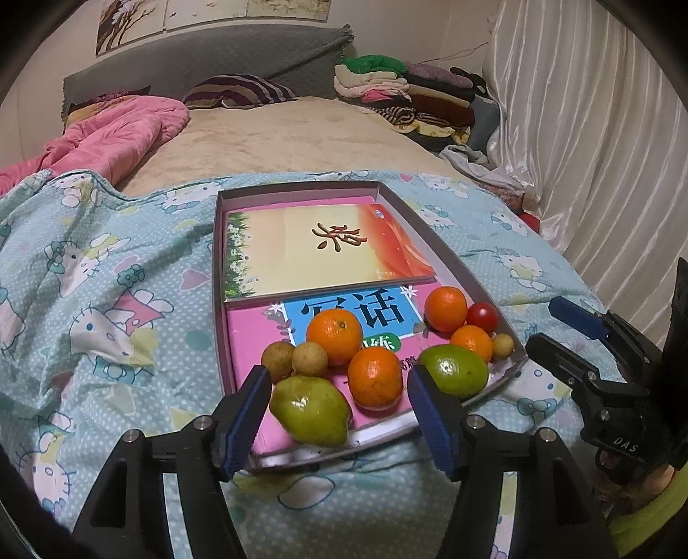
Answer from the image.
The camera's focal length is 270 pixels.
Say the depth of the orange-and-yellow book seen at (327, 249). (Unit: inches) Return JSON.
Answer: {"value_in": 10.3}
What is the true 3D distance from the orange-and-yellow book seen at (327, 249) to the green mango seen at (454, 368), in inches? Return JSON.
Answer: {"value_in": 6.5}
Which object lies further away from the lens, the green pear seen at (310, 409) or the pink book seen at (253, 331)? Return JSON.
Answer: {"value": "pink book"}
